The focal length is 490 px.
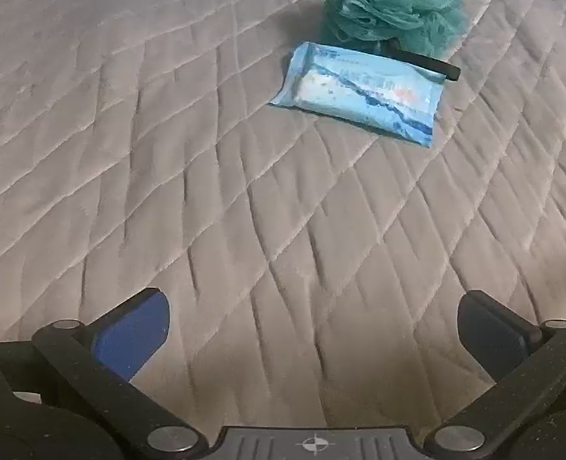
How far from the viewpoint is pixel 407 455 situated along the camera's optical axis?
2.28 inches

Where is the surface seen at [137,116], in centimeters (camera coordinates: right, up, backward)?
(-10.3, 7.8, -32.4)

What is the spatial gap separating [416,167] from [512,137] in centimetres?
9.8

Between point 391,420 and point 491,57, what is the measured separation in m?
0.347

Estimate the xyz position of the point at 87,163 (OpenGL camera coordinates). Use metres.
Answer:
(-0.127, 0.041, -0.294)

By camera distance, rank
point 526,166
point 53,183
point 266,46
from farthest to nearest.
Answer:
1. point 266,46
2. point 526,166
3. point 53,183

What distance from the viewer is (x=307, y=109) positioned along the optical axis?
1.124 feet

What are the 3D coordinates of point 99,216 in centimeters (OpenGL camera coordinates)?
(-10.8, 0.6, -27.1)

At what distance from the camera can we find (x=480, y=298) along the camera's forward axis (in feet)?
0.398

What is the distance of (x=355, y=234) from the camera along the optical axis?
0.917ft

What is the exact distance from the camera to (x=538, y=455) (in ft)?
0.174

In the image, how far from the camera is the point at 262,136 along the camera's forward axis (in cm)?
32.4

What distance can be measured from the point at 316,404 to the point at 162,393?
0.240 ft

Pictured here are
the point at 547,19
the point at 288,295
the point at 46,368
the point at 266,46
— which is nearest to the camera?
the point at 46,368

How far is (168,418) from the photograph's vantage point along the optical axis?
2.64 inches

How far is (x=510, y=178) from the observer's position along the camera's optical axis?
315 millimetres

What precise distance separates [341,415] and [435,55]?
0.292 metres

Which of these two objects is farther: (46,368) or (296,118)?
(296,118)

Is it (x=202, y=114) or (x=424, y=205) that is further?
(x=202, y=114)

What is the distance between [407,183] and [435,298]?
0.277 feet

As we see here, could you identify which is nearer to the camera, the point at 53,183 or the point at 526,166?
the point at 53,183

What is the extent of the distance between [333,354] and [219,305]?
63mm

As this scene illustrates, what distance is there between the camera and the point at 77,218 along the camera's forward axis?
268 millimetres
